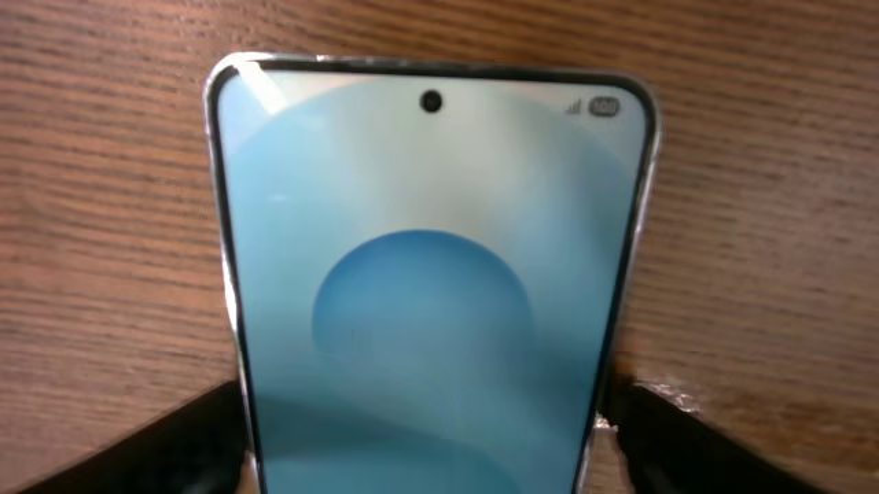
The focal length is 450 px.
<question>how far should the hand go to the side and up or down to be in front of the phone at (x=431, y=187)</question>
<answer>0 mm to the left, 50 mm up.</answer>
<question>What's the camera depth reading for the phone?</question>
<answer>About 71 mm.</answer>
